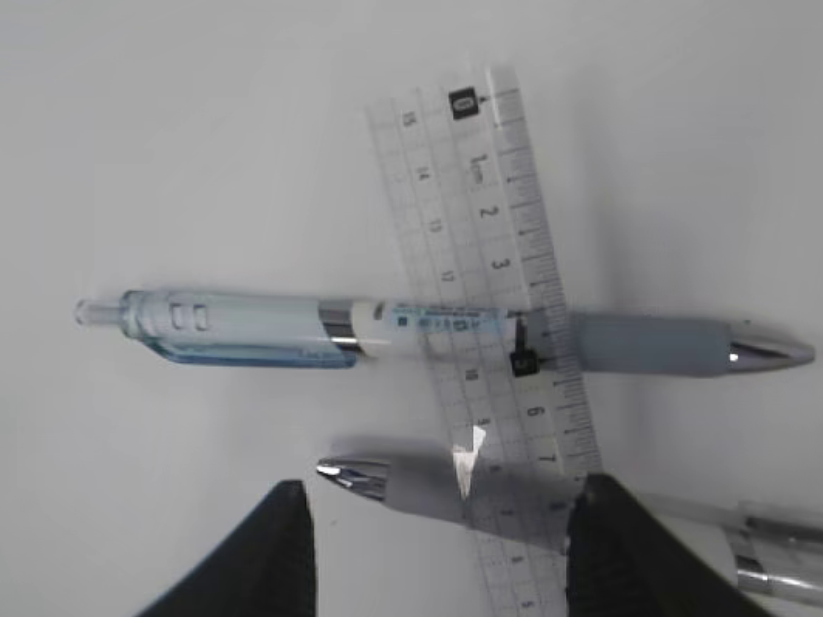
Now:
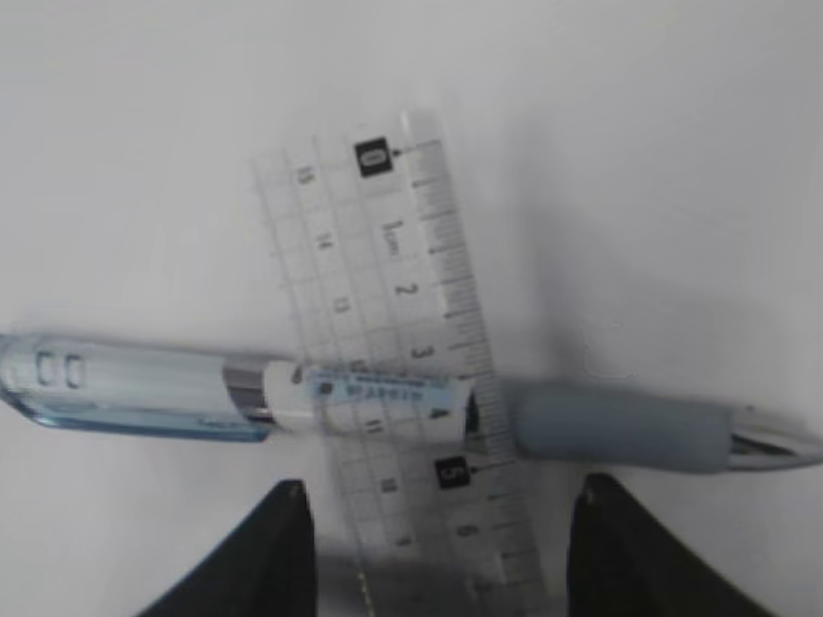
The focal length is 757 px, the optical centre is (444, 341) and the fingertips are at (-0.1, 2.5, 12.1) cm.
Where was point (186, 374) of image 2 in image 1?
[289, 315]
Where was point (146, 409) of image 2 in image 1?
[256, 345]
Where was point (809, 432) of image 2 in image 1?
[795, 338]
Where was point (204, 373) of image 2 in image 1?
[304, 313]
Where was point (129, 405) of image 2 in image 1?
[242, 343]
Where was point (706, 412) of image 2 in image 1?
[711, 327]
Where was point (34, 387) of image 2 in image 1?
[169, 331]
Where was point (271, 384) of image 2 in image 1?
[357, 320]
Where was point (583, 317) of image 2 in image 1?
[631, 235]
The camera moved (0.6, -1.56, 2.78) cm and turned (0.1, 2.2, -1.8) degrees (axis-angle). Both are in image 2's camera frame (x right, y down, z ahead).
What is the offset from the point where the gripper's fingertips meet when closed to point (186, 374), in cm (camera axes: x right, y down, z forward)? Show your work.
Match in image 1: (289, 315)
Lens distortion: small
Corrected for the turn = (289, 315) rotated by (-0.1, -2.2, 1.8) degrees = (259, 311)
Shift in x = 259 - 186 = 73 px
Pixels from centre = 259 - 444 = -185 px
Depth = (focal length * move right - pixels from centre * move ahead) / shift = (757 * 0.6 - (-185) * 2.78) / 73 = (454.2 - (-514.3)) / 73 = 968.5 / 73 = 13.3 cm
Right of the camera = (x - centre x) * depth / focal length = (186 - 444) * 13.3 / 757 = -4.5 cm
Down from the camera = (y - centre y) * depth / focal length = (374 - 341) * 13.3 / 757 = 0.6 cm
From the fingertips = (right, down, depth) - fingertips = (-4.5, 0.6, 13.3) - (-0.1, 2.5, 12.1) = (-4.4, -1.9, 1.2) cm
Between the fingers? no
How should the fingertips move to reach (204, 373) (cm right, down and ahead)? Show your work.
Match in image 1: (304, 313)
Lens distortion: small
Corrected for the turn = (304, 313) rotated by (-0.1, -2.2, 1.8) degrees = (275, 309)
Shift in x = 275 - 204 = 71 px
Pixels from centre = 275 - 444 = -169 px
Depth = (focal length * move right - pixels from centre * move ahead) / shift = (757 * 0.6 - (-169) * 2.78) / 71 = (454.2 - (-469.82)) / 71 = 924.02 / 71 = 13.0 cm
Right of the camera = (x - centre x) * depth / focal length = (204 - 444) * 13.0 / 757 = -4.1 cm
Down from the camera = (y - centre y) * depth / focal length = (373 - 341) * 13.0 / 757 = 0.5 cm
From the fingertips = (right, down, depth) - fingertips = (-4.1, 0.5, 13.0) - (-0.1, 2.5, 12.1) = (-4.0, -2.0, 0.9) cm
Between the fingers? no
